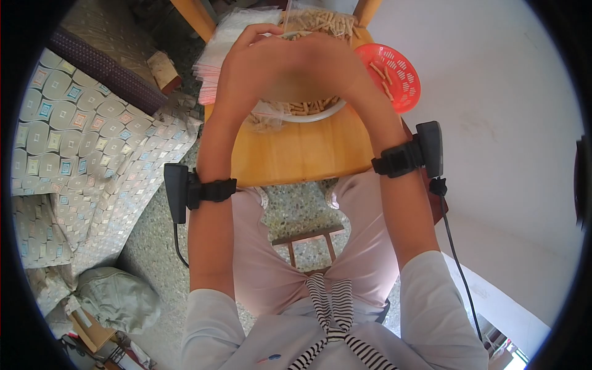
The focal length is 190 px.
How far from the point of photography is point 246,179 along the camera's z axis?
368 mm

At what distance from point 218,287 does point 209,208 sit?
0.11 m

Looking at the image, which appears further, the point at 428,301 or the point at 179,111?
the point at 179,111

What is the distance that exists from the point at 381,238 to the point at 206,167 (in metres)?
0.29

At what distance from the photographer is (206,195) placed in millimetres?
208

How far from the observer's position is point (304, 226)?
0.82 m

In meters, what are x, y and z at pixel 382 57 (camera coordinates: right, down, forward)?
(0.186, -0.287, 0.333)

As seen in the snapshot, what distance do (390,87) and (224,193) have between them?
391 mm

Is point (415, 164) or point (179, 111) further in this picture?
point (179, 111)

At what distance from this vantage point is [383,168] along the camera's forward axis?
223 mm

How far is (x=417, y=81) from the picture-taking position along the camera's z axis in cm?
31.0

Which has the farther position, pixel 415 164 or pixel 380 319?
pixel 380 319

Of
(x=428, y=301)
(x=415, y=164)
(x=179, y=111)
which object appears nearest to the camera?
(x=428, y=301)

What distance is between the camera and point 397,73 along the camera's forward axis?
0.34 meters

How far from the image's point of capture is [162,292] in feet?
2.82

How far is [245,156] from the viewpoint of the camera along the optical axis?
362 millimetres

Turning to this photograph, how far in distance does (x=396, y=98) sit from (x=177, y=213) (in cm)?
45.4

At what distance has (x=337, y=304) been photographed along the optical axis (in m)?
0.27

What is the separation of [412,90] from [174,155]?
82.8cm

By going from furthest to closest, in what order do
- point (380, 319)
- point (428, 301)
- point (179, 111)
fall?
point (179, 111) > point (380, 319) > point (428, 301)

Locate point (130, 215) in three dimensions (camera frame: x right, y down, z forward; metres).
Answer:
(-0.832, 0.153, 0.637)

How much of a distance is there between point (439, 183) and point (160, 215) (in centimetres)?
114.5

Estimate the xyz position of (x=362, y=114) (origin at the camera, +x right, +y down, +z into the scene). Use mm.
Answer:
(75, -83, 211)
